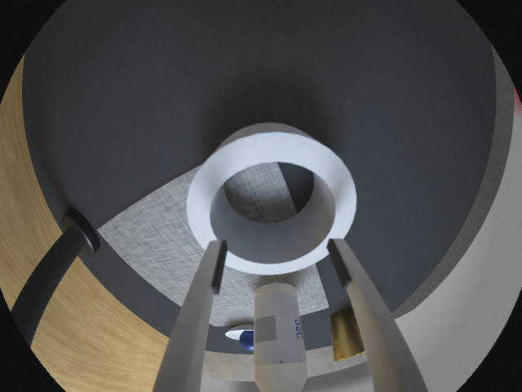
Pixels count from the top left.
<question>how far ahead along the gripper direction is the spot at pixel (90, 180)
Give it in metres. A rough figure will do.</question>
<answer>0.06 metres</answer>
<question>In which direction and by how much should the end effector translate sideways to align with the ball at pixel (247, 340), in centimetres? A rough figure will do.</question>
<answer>4 centimetres to the left</answer>
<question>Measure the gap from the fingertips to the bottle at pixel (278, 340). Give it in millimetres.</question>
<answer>145 millimetres</answer>
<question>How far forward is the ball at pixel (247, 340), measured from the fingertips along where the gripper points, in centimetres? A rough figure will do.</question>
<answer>4 centimetres</answer>
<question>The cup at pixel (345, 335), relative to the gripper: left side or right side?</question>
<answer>Right</answer>
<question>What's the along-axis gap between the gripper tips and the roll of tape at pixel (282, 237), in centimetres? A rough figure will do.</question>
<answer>4 centimetres</answer>
